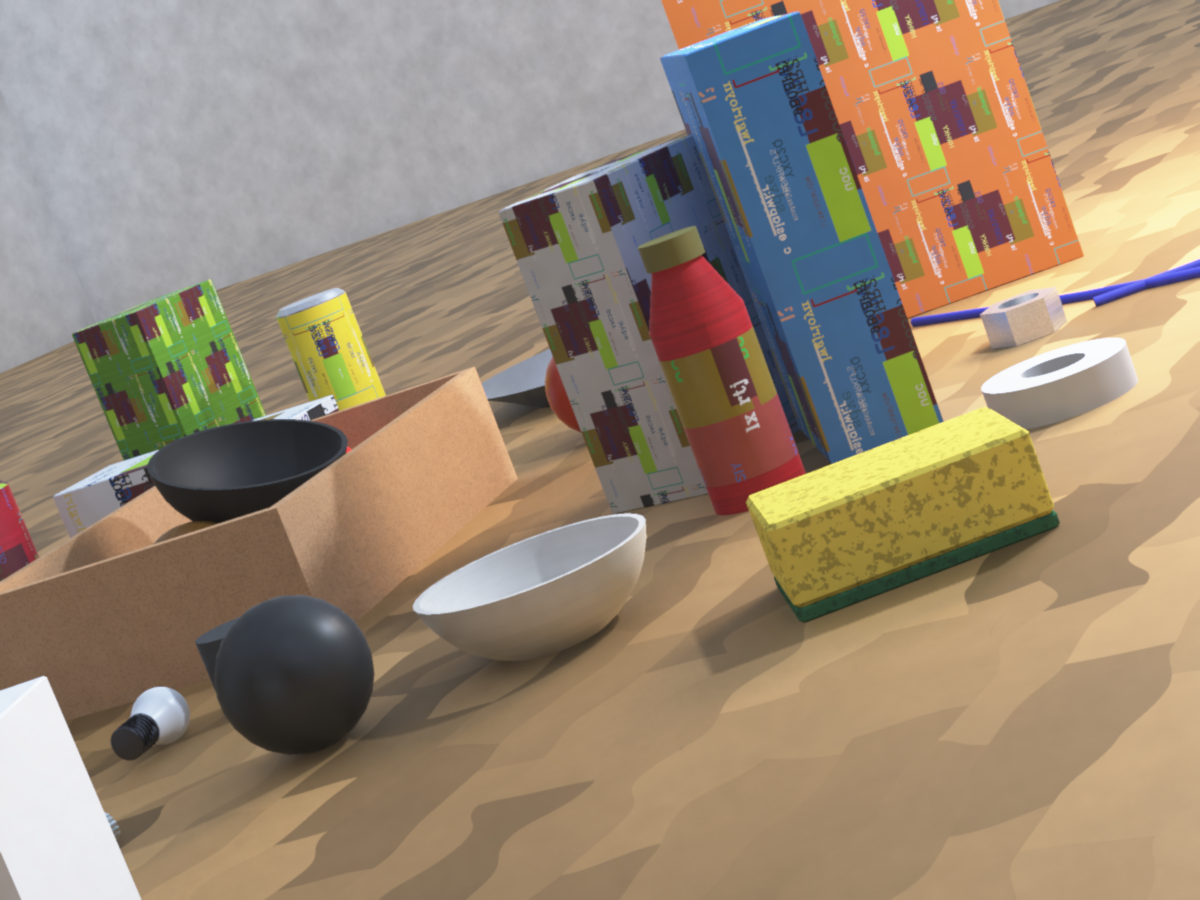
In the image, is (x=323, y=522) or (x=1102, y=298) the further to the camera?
(x=1102, y=298)

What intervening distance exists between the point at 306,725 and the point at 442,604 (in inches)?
4.16

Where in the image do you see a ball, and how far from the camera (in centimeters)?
(294, 674), 96.0 centimeters

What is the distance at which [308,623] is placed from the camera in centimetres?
97.0

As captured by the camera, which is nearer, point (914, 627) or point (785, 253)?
point (914, 627)

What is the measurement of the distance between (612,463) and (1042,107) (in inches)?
56.09

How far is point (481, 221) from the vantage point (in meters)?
4.27

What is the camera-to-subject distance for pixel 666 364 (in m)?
1.14

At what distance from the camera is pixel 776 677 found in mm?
855

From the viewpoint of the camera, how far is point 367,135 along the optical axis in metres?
5.16

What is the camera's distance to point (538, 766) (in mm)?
856

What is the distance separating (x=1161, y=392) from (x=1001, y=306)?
0.850 ft

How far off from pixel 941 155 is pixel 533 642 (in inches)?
24.29

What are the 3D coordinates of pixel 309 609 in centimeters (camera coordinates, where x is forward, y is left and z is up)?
(97.7, 12.0, -6.6)

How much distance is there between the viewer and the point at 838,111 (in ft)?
4.89

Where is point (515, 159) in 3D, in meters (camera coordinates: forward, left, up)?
(5.005, 0.179, 0.615)

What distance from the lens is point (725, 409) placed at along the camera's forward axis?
112.9 cm

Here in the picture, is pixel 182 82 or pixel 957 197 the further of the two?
pixel 182 82
